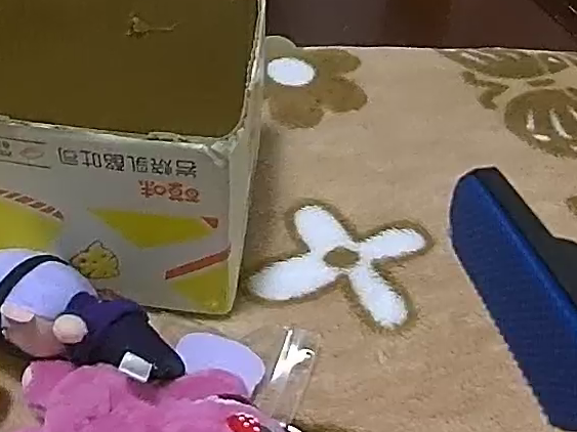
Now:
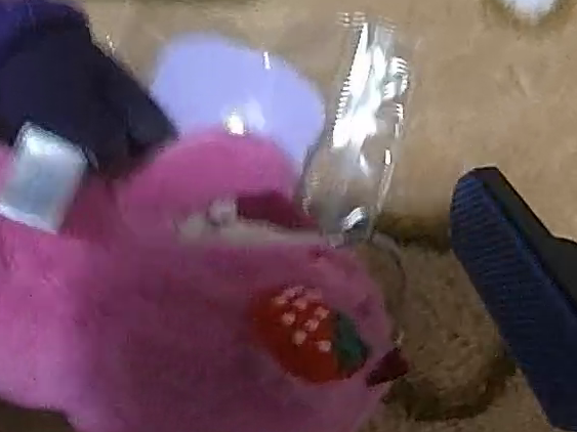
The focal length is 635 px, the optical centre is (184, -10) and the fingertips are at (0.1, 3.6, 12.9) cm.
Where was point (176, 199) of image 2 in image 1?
[190, 393]
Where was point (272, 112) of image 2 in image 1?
[238, 367]
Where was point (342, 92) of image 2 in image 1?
[276, 361]
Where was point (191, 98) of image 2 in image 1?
[194, 359]
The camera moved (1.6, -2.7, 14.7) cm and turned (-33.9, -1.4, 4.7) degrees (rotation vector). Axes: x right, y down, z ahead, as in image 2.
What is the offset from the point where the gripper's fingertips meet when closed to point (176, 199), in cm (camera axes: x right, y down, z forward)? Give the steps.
Match in image 1: (190, 393)
Lens distortion: too large to triangulate
Estimated depth ≈ 11.3 cm
Right of the camera ≈ -0.2 cm
Down from the camera ≈ 3.9 cm
Offset = (right, down, depth) - fingertips = (-0.2, 3.9, 11.3) - (0.1, 3.6, 12.9) = (-0.3, 0.3, -1.6) cm
Would closing now pinch that exact spot? yes
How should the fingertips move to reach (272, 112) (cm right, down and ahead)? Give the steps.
Match in image 1: (238, 367)
Lens distortion: too large to triangulate
Estimated depth ≈ 14.0 cm
Right of the camera = (x - centre x) · depth / focal length = (272 - 184) · 14.0 / 635 = 1.9 cm
Down from the camera = (y - centre y) · depth / focal length = (112 - (-10)) · 14.0 / 635 = 2.7 cm
Offset = (right, down, depth) - fingertips = (1.9, 2.7, 14.0) - (0.1, 3.6, 12.9) = (1.8, -0.9, 1.1) cm
Would closing now pinch that exact spot? maybe
